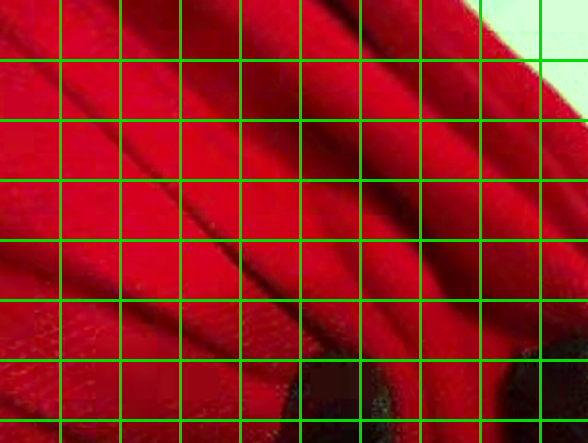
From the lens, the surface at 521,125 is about 0.094m away.
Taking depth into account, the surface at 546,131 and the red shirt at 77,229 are 0.057m apart.
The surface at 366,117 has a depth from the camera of 0.092m.
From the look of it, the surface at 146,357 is 0.085m from the camera.
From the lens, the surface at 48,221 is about 0.082m away.
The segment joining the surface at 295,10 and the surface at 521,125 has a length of 0.030m.
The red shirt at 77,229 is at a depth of 0.084m.
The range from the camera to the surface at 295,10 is 0.092m.
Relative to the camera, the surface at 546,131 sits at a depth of 0.096m.
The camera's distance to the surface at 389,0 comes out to 0.095m.
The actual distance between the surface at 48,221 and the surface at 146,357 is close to 0.017m.
